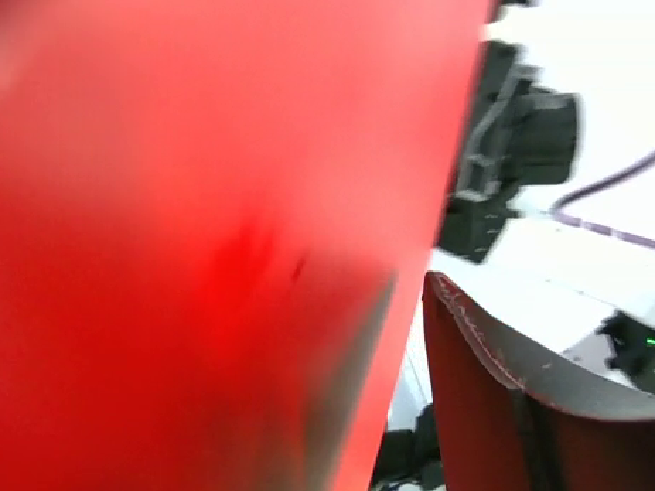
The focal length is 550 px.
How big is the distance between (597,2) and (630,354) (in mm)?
455

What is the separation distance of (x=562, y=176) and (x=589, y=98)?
0.376 metres

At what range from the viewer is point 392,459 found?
27.10 inches

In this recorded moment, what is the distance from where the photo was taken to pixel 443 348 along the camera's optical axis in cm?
11.6

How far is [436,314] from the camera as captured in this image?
123mm

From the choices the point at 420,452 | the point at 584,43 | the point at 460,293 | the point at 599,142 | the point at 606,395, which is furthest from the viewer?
the point at 599,142

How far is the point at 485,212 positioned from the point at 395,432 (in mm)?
363

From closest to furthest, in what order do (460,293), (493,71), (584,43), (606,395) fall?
(606,395) → (460,293) → (493,71) → (584,43)

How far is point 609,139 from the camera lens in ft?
2.472

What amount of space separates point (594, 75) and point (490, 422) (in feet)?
2.530

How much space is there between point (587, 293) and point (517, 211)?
101 mm

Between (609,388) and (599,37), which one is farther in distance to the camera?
(599,37)

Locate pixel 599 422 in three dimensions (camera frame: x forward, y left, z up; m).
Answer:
(0.046, -0.022, -0.015)

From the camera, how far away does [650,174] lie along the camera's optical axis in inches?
29.57

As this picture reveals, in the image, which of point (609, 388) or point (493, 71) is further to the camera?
point (493, 71)

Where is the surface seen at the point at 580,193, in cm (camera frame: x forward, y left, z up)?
(78.3, -36.5, 7.6)

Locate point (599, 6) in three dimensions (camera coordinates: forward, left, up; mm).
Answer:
(687, -352, 310)

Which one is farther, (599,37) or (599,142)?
(599,142)

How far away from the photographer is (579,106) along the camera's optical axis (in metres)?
0.415

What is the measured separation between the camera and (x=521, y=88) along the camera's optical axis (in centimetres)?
35.7

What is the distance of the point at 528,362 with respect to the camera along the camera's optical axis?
0.084 meters

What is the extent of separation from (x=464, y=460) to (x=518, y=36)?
0.743 meters

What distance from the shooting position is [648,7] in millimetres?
674
